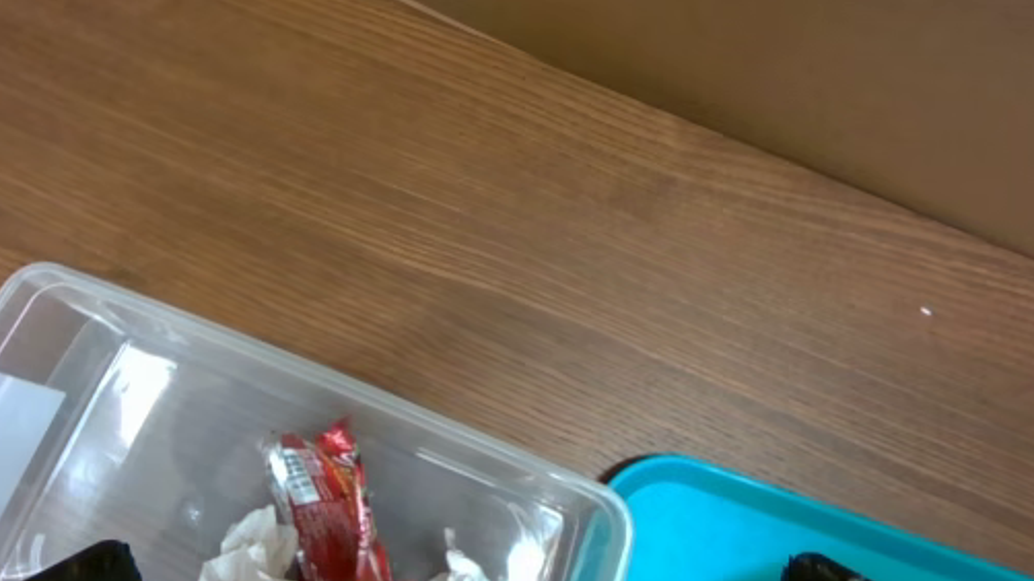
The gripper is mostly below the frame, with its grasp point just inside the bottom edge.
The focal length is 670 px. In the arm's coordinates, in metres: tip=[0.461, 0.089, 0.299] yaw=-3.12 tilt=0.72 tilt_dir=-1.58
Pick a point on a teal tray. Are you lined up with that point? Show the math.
Teal tray: pixel (721, 526)
Going straight down, the gripper lands at: (445, 536)
Gap right in the picture ≈ 0.162 m
Gap up in the picture ≈ 0.006 m
Picture right, in the arm's axes = (cos(yaw), sin(yaw)) = (cos(-3.12), sin(-3.12)) = (-1.000, -0.022)
Picture up, in the arm's axes = (-sin(yaw), cos(yaw)) = (0.022, -1.000)
Move = gap right * picture right + gap up * picture up = 0.162 * (-1.000, -0.022) + 0.006 * (0.022, -1.000) = (-0.162, -0.010) m
New position = tip + move = (0.461, 0.089) + (-0.162, -0.010) = (0.299, 0.079) m
Distance to move = sqrt((-0.162)^2 + (-0.010)^2) = 0.162 m
Lined up (within 0.02 m)? 0.162 >= 0.02, so no
